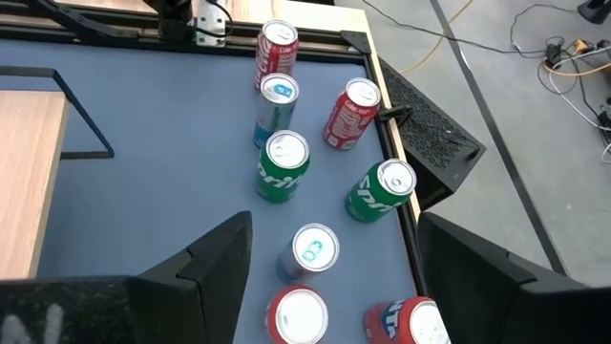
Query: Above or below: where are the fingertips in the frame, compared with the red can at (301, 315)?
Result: above
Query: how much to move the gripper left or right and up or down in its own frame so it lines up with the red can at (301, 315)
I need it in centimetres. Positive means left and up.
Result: [1.8, -17.9]
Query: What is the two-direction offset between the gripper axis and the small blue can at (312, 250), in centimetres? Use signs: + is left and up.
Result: [0.7, -13.3]
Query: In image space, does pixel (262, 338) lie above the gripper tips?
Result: no
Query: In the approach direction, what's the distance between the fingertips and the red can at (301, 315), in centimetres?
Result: 13.8
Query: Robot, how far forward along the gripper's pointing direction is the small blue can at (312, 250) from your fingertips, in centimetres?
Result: 18.1
